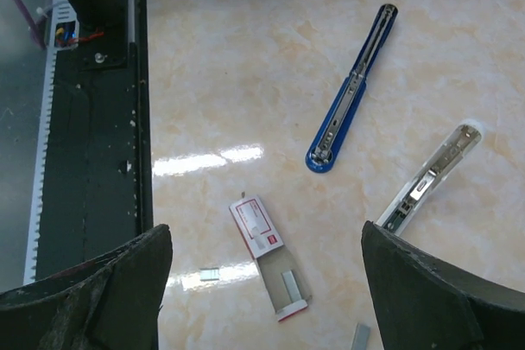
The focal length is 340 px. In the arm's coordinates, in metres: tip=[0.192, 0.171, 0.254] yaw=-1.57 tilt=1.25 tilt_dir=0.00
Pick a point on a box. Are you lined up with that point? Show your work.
Box: pixel (277, 265)
Where the gripper would land if it went straight down: (267, 287)
Offset right in the image: about 0.011 m
Offset up in the image: about 0.023 m
Image right, in the arm's axes = (cos(yaw), sin(yaw)) = (cos(-1.57), sin(-1.57)) = (0.001, -1.000)
Image up, in the arm's axes = (-sin(yaw), cos(yaw)) = (1.000, 0.001)
Move = offset right * image right + offset up * image up = 0.011 * (0.001, -1.000) + 0.023 * (1.000, 0.001) = (0.023, -0.011) m
Target = tip + move = (0.192, 0.171) + (0.023, -0.011) = (0.215, 0.160) m
Distance to move = sqrt(0.023^2 + (-0.011)^2) = 0.025 m
Lined up (within 0.02 m)? 0.025 >= 0.02, so no
